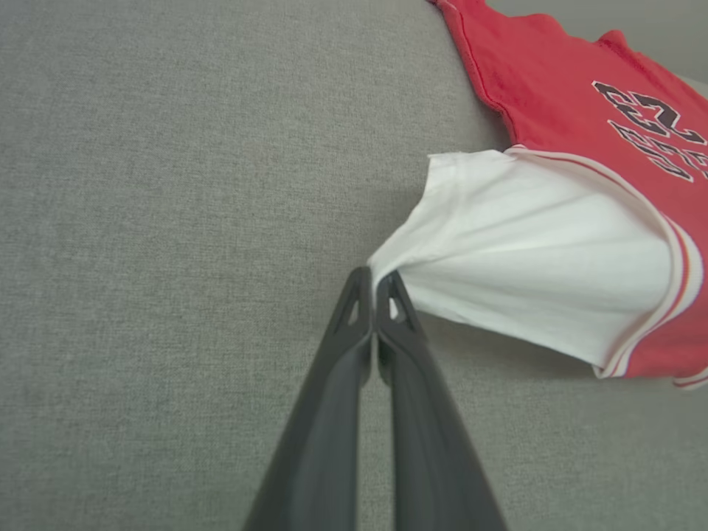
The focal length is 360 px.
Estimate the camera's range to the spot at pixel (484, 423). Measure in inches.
7.3 inches

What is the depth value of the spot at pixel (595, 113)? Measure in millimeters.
275 millimeters

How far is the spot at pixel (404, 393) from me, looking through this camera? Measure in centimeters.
7.0 centimeters

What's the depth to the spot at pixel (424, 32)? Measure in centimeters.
29.1 centimeters

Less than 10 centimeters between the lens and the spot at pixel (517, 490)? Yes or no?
No

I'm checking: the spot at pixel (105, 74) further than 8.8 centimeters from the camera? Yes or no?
Yes

